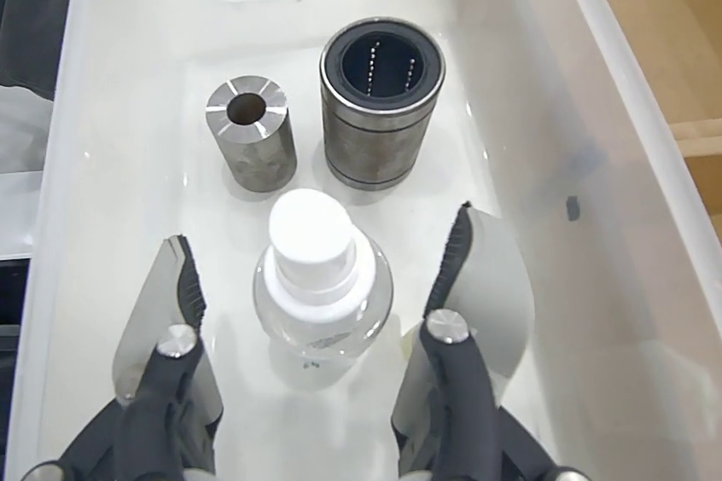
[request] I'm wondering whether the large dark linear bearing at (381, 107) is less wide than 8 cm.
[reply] Yes
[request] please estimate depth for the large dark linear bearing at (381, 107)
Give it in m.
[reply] 0.158
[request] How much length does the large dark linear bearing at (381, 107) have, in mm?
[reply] 79
